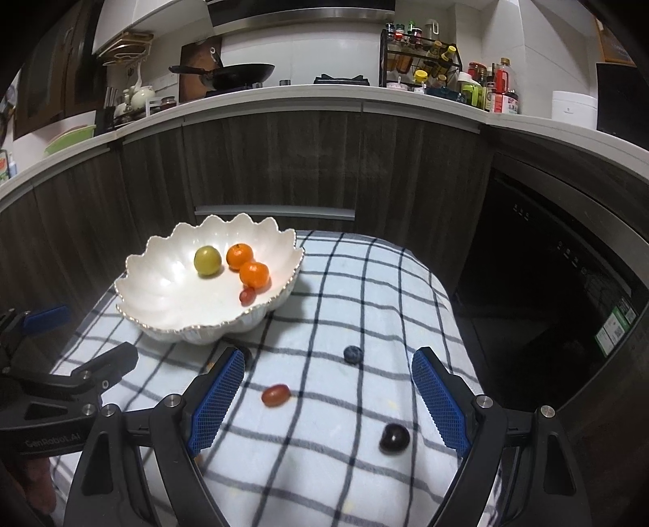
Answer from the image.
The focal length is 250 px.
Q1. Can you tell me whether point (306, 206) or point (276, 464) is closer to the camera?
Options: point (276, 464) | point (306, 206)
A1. point (276, 464)

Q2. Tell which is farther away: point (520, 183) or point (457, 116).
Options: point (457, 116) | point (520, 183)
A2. point (457, 116)

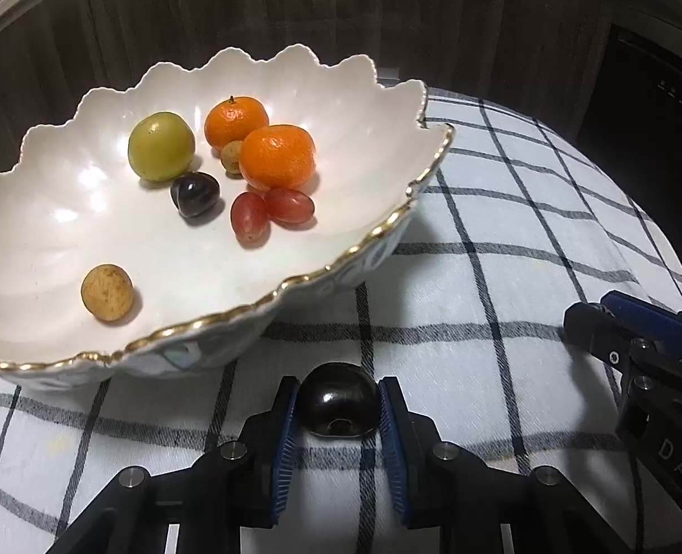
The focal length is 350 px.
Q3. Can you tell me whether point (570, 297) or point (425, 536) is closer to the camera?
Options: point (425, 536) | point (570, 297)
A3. point (425, 536)

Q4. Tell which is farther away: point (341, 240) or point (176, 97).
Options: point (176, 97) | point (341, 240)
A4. point (176, 97)

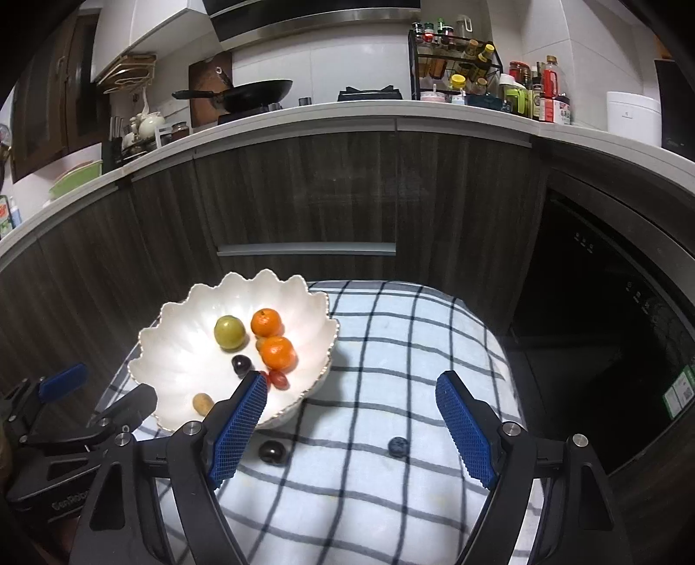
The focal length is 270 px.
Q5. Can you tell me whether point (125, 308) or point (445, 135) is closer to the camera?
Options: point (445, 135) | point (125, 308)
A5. point (445, 135)

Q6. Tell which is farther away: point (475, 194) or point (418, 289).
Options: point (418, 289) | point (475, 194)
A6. point (475, 194)

